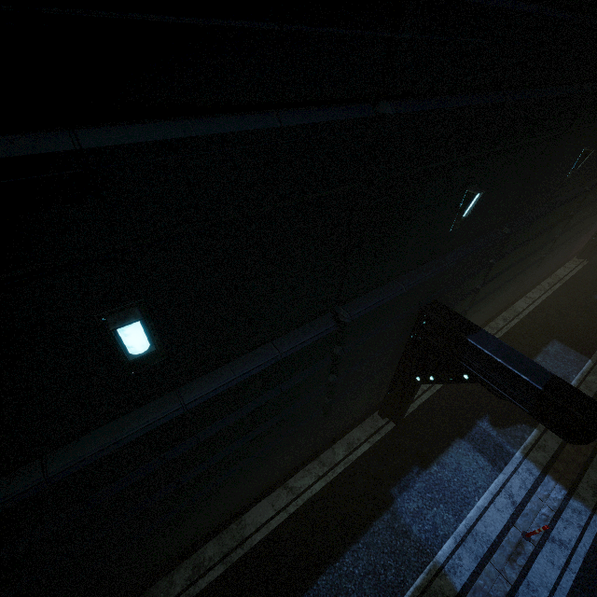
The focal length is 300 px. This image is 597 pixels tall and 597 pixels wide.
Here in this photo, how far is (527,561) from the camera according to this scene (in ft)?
24.4

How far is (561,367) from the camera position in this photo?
12023mm

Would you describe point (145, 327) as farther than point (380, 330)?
No

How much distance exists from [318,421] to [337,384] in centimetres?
126

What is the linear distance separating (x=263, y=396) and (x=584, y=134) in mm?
10420

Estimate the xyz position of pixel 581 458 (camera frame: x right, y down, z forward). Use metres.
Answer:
(8.86, 5.01, 9.34)

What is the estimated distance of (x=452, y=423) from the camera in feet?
33.1

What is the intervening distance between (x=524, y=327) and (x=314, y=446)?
448 inches

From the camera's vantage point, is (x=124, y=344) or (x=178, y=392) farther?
(x=178, y=392)

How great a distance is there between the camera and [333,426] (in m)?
8.88

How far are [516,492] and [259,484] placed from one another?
7.34 m

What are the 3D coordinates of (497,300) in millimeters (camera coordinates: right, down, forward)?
(8606, 101, 12898)

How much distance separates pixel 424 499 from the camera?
8359 mm

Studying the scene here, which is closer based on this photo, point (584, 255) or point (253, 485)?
point (253, 485)

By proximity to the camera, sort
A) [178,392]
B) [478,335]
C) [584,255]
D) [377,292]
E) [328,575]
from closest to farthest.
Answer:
1. [178,392]
2. [377,292]
3. [478,335]
4. [328,575]
5. [584,255]

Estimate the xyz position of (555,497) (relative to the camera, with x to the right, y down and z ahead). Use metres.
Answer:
(7.31, 5.67, 8.49)

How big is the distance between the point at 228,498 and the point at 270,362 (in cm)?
470

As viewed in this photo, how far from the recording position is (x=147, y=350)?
324 cm

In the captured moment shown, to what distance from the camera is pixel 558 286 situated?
16.2 meters

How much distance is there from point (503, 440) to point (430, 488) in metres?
3.18

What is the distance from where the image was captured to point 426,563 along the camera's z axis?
7.32 metres

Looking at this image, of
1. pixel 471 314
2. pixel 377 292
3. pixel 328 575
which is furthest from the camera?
pixel 471 314

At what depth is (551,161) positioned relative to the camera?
7.49 metres
